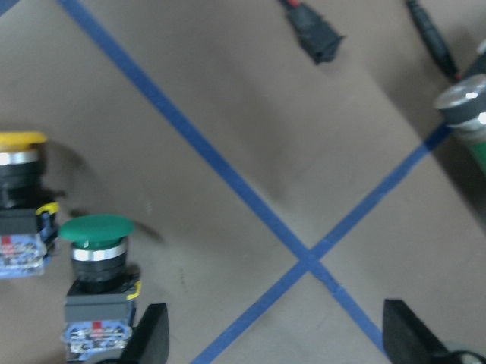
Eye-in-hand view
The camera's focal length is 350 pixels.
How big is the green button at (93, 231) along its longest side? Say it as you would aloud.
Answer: Thirty-seven millimetres.
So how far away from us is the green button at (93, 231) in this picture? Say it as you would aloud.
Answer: One hundred eighty-eight millimetres.
